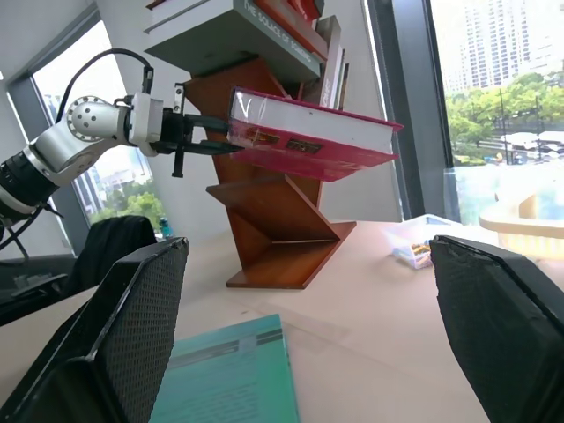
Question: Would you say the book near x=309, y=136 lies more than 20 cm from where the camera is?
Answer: yep

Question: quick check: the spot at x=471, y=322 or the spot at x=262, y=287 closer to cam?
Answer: the spot at x=471, y=322

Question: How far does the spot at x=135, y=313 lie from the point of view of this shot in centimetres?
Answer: 6.8 cm

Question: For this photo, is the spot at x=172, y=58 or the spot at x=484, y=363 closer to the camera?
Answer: the spot at x=484, y=363

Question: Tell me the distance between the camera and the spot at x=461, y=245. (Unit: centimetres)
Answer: 8.5 cm

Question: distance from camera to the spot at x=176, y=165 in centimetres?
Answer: 43.9 cm

